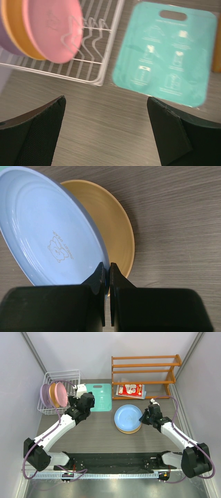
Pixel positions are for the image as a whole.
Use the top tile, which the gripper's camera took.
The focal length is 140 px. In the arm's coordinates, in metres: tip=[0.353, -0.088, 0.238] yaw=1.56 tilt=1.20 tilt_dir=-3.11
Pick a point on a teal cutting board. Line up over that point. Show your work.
Teal cutting board: pixel (165, 51)
Where the gripper would land: (118, 116)
Offset right in the picture ≈ 0.141 m
Offset up in the picture ≈ 0.178 m
Picture right, in the arm's axes = (cos(yaw), sin(yaw)) = (cos(1.56), sin(1.56)) = (0.011, 1.000)
Picture up, in the arm's axes = (-sin(yaw), cos(yaw)) = (-1.000, 0.011)
Move = offset right × picture right + offset up × picture up = 0.141 × (0.011, 1.000) + 0.178 × (-1.000, 0.011) = (-0.176, 0.143) m
Goal = tip + move = (0.353, -0.088) + (-0.176, 0.143) = (0.177, 0.055) m
Length of the move = √((-0.176)² + 0.143²) = 0.227 m
Lined up already (within 0.02 m)? 0.227 ≥ 0.02, so no
